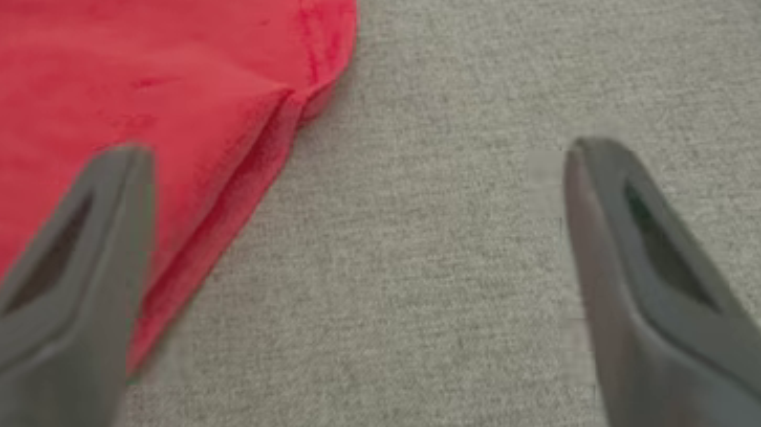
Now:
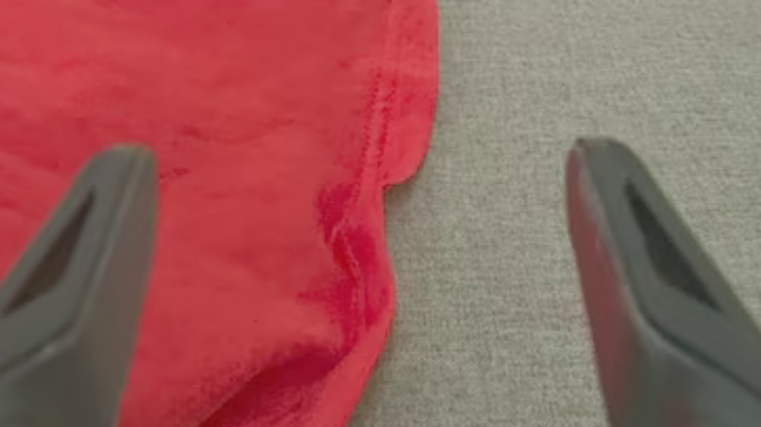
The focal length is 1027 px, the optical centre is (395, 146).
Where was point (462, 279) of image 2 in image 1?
[301, 186]
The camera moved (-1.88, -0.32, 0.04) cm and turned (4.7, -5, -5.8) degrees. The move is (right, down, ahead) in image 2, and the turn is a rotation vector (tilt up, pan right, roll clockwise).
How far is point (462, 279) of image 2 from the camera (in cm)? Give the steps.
Same point in image 1: (301, 186)
Lens distortion: small
Without the rotation = (301, 186) rotated by (-4.7, 5, 5.8) degrees = (383, 265)
Disparity in x = 383 − 462 = -79 px
Pixels from centre = 383 − 395 = -12 px
Depth = (focal length × move right − pixels from centre × move ahead) / disparity = (1027 × (-1.88) − (-12) × 0.04) / (-79) = (-1930.76 − (-0.48)) / (-79) = -1930.28 / (-79) = 24.4 cm
